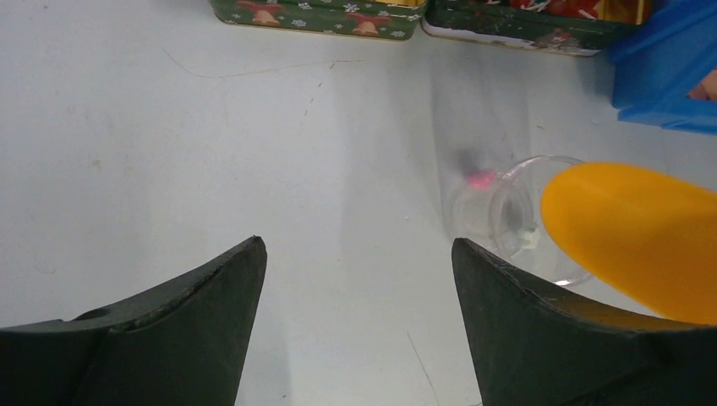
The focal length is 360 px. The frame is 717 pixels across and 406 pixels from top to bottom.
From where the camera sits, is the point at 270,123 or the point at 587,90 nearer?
the point at 270,123

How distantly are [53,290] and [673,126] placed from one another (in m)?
0.53

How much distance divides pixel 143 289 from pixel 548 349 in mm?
309

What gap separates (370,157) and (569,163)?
182 mm

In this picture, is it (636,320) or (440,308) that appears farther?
(440,308)

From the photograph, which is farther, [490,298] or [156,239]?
[156,239]

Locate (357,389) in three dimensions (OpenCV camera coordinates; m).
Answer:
(-0.003, 0.158, 0.308)

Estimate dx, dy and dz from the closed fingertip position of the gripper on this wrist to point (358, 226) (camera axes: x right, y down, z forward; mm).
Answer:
(0, 1, 160)

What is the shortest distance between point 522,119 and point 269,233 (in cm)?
24.5

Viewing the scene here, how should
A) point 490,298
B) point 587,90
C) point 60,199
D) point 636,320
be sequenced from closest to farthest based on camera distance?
point 636,320 < point 490,298 < point 60,199 < point 587,90

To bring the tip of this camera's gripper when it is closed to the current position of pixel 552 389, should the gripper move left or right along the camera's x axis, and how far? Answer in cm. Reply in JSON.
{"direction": "right", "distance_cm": 4.1}

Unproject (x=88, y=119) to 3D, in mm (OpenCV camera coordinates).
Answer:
(-220, -68, 290)

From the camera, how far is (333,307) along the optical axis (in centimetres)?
30.7

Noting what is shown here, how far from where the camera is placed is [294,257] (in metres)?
0.30

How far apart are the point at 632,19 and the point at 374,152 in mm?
239

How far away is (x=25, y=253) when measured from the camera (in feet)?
0.93

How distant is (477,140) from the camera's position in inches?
12.62

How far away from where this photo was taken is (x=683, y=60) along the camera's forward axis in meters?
0.26

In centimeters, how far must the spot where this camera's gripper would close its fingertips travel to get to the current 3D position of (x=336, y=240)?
16.0

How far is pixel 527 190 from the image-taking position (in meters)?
0.32

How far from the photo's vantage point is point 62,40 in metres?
0.29

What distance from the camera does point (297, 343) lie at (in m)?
0.30

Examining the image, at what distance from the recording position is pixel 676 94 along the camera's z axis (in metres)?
0.26

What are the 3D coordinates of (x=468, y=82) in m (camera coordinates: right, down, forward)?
(0.095, -0.107, 0.321)

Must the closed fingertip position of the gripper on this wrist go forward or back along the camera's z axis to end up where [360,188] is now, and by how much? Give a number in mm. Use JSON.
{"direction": "forward", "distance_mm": 161}

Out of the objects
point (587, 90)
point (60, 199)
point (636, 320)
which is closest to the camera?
point (636, 320)

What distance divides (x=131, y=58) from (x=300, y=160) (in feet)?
0.52
